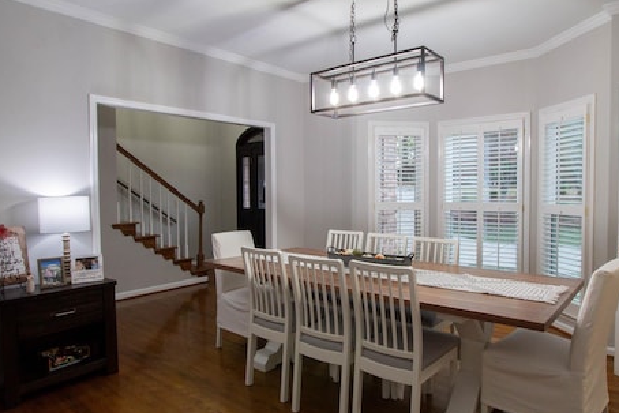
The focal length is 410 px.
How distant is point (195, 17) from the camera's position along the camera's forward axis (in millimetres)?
3456

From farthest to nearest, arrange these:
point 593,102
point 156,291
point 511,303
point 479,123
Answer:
point 156,291 → point 479,123 → point 593,102 → point 511,303

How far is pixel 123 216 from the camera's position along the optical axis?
5.66 metres

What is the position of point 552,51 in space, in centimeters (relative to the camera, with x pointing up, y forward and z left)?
(147, 363, -230)

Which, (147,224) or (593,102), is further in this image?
(147,224)

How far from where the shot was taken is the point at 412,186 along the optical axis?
4.66 meters

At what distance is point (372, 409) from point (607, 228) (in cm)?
235

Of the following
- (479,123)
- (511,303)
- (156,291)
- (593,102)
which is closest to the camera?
(511,303)

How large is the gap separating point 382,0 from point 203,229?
474 cm

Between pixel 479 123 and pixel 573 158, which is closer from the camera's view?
pixel 573 158

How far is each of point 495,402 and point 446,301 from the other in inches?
23.1

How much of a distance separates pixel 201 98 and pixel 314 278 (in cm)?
259

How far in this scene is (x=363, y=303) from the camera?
2228 millimetres

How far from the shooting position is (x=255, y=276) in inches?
110

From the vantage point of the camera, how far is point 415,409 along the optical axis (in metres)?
1.99

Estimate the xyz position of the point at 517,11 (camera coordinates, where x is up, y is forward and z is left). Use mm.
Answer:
(1538, 3060, -1644)

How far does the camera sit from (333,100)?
2.73 metres

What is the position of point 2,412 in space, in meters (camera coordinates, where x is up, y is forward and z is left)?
(-1.28, 2.75, 1.89)

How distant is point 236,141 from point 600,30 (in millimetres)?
5367

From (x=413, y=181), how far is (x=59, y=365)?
143 inches

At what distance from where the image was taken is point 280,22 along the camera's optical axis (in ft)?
11.4

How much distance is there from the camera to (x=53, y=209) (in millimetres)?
3024

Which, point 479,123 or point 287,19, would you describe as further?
point 479,123
